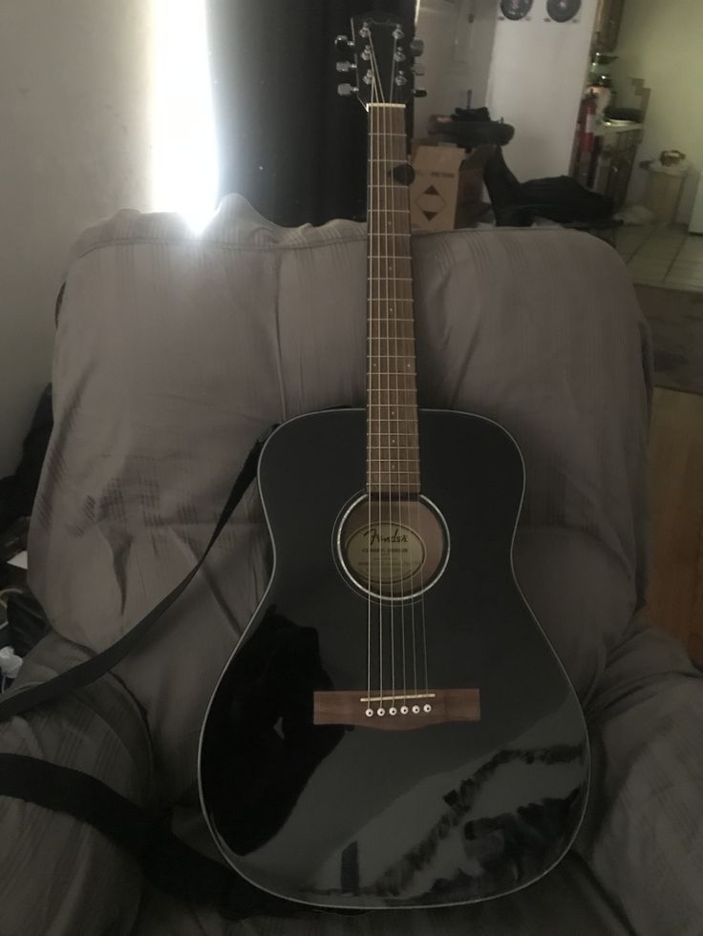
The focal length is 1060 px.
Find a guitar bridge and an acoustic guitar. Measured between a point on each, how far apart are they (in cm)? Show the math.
Guitar bridge: at (396, 708), depth ≈ 113.3 cm
Acoustic guitar: at (393, 629), depth ≈ 116.8 cm
Offset in the image plane ≈ 7.9 cm
Depth offset = 116.8 - 113.3 = 3.5 cm
Total distance = sqrt(offset in the image plane^2 + depth offset^2) = sqrt(7.9^2 + 3.5^2) = 8.6 cm
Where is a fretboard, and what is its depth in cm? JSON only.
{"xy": [390, 313], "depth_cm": 125.1}
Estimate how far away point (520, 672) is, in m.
1.153
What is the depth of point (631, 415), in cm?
133.0
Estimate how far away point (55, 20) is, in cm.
169.3
